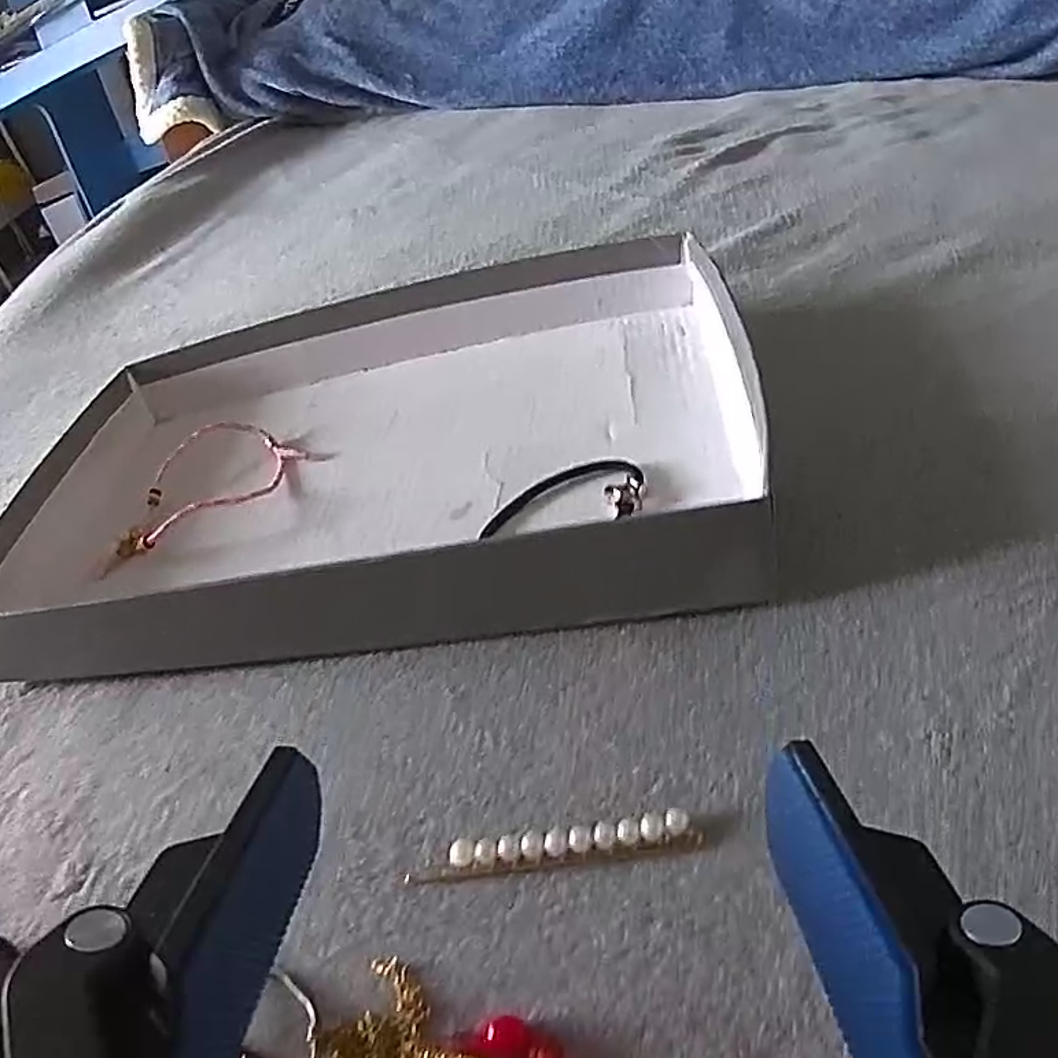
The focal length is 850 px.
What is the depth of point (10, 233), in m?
1.812
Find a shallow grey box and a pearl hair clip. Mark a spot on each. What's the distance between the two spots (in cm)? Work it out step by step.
Shallow grey box: at (631, 332), depth ≈ 35.5 cm
Pearl hair clip: at (655, 833), depth ≈ 18.3 cm
Difference in the image plane ≈ 16.0 cm
Depth difference = 35.5 − 18.3 = 17.2 cm
Distance = √(difference in the image plane² + depth difference²) = √(16.0² + 17.2²) = 23.5 cm
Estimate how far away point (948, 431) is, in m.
0.266
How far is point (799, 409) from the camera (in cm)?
29.5
